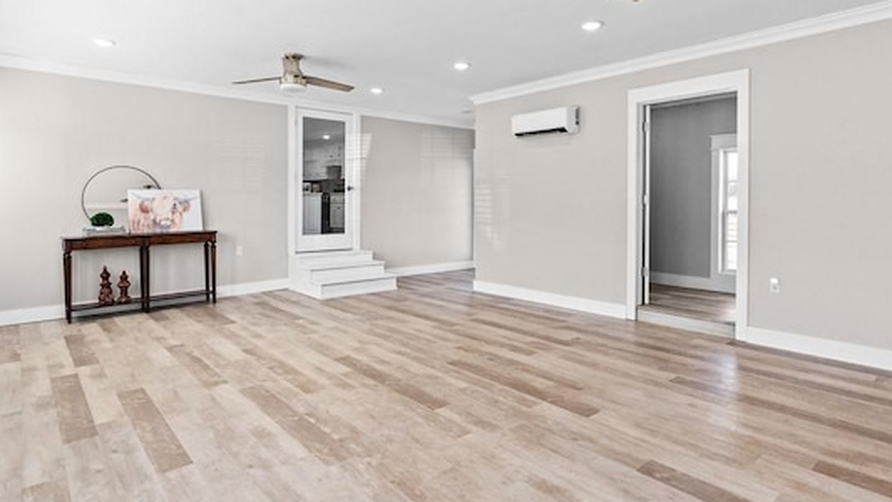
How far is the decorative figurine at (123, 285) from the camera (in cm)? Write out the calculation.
Edges: (123, 270), (125, 304)
Real size ≈ 35.9 cm
Apparent size = √((125 − 123)² + (304 − 270)²) = 34 px
Focal length ≈ 490 px
Depth = focal length × real size ÷ apparent size = 490 × 35.9 ÷ 34 = 517.4 cm
